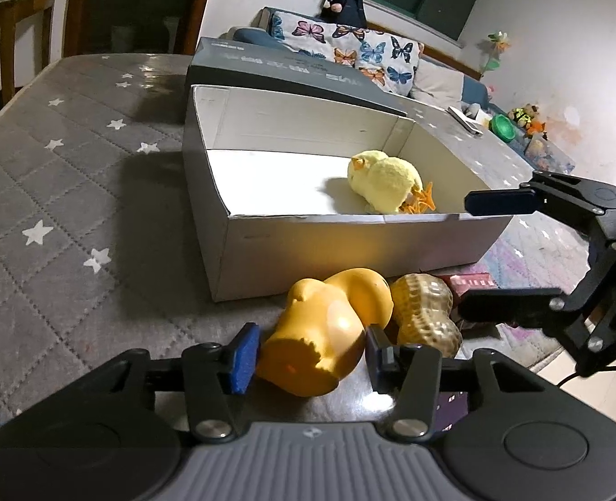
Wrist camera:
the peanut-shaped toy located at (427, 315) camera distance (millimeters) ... 201
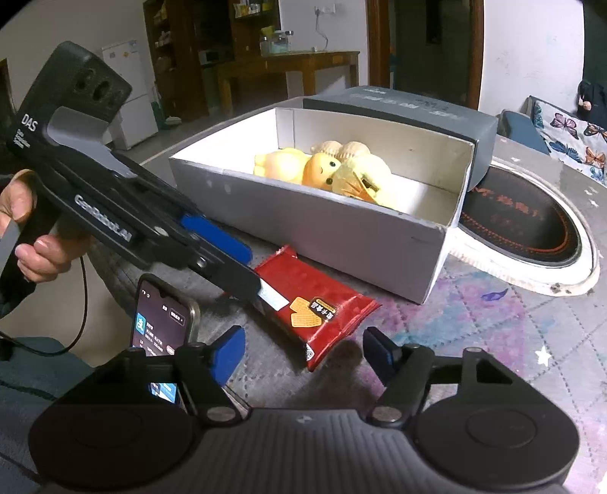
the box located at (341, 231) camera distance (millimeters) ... 191
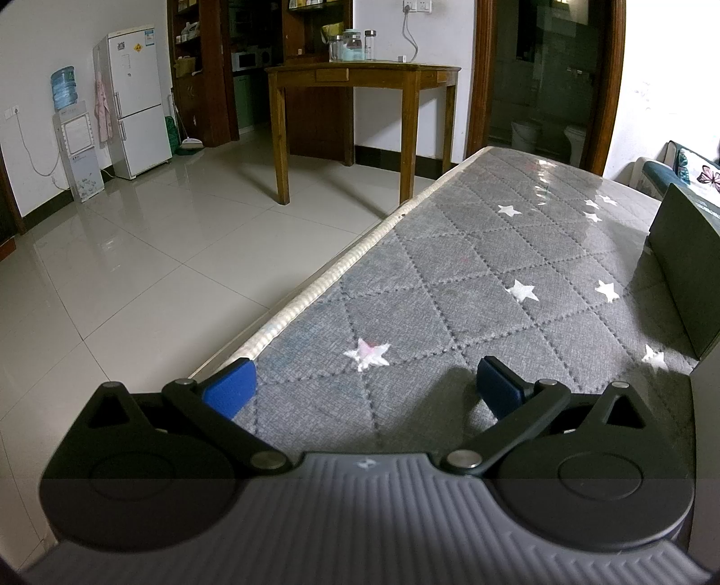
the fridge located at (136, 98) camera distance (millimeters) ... 2130
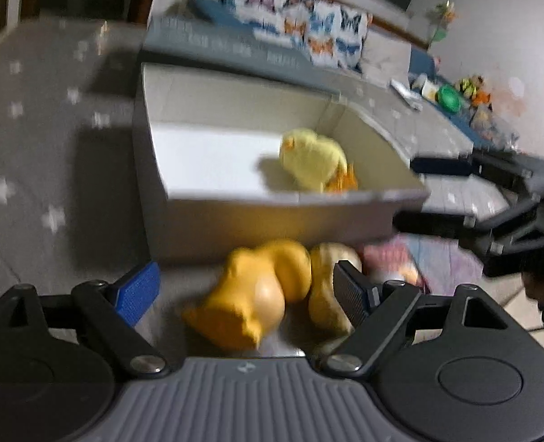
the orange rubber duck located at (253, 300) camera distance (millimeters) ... 187
